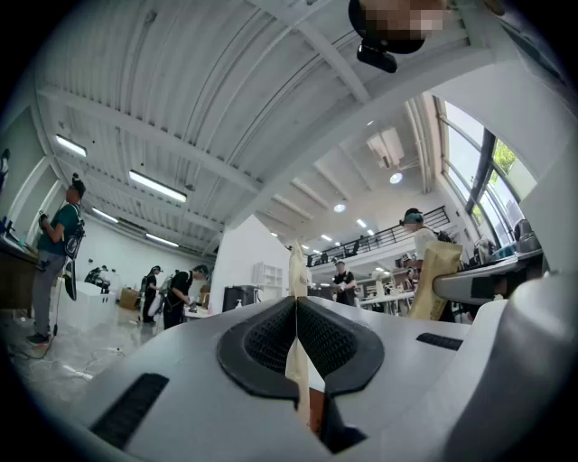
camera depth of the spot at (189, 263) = 14 ft.
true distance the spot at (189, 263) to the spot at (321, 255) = 24 ft.
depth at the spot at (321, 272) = 26 ft.
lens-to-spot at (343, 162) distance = 18 ft.
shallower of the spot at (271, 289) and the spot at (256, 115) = The spot at (256, 115).
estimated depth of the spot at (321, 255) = 29 ft.
